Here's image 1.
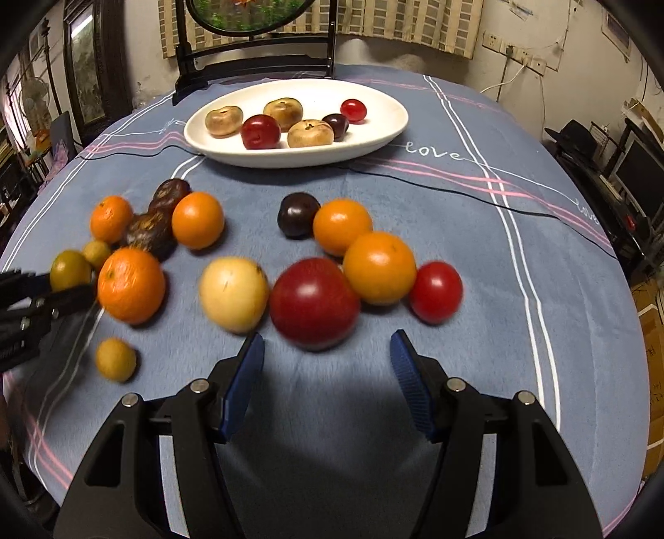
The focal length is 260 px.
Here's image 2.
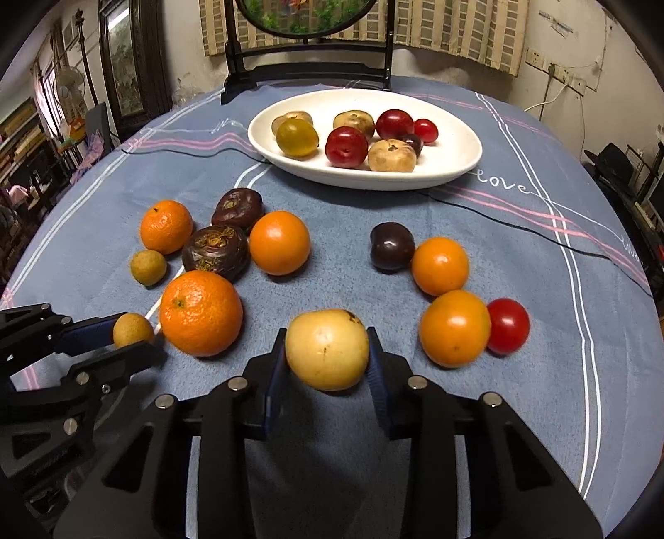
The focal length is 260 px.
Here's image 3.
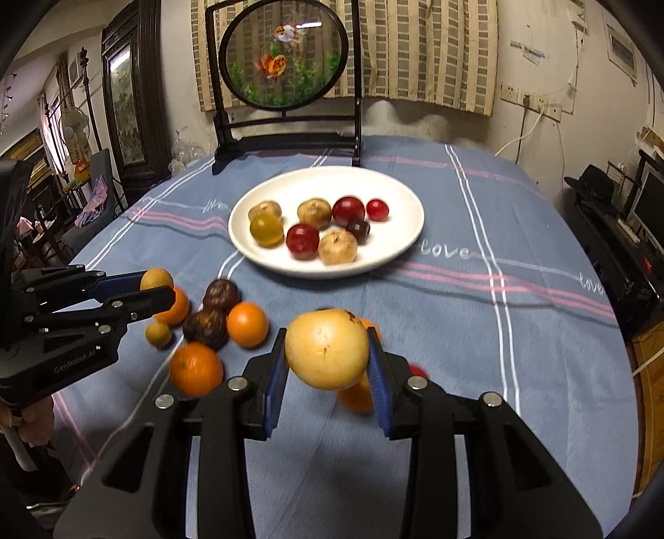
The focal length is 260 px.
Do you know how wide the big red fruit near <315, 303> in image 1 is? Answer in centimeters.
3.8
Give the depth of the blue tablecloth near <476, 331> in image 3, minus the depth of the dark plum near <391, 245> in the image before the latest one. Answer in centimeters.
6.1
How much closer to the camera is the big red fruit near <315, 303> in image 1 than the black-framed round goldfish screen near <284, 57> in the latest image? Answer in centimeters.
30.1
